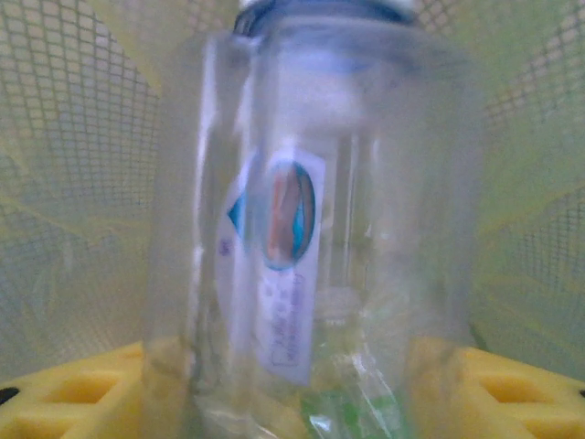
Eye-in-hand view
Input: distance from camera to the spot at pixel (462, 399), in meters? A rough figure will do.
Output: approximately 0.06 meters
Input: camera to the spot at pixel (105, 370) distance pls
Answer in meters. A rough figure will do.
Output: approximately 0.07 meters
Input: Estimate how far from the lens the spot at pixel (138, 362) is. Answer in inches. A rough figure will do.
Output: approximately 3 inches
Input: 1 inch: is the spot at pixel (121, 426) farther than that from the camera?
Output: yes
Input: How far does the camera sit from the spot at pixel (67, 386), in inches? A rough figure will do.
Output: approximately 3 inches
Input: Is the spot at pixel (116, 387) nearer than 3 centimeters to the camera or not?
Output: no
